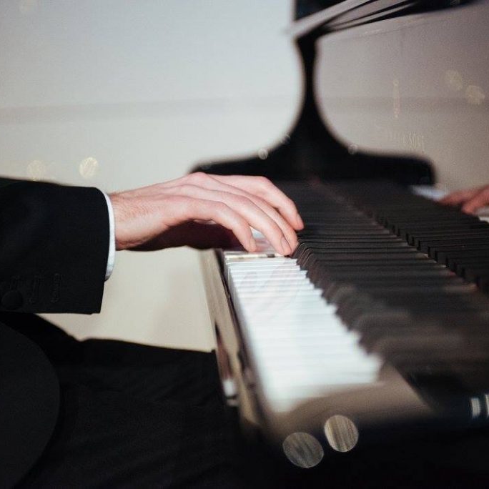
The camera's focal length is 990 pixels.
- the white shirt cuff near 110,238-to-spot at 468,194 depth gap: 0.16 meters
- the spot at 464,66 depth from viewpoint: 0.97 meters
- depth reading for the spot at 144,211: 0.86 meters
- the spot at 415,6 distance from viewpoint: 0.92 meters
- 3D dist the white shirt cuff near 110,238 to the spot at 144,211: 0.04 meters
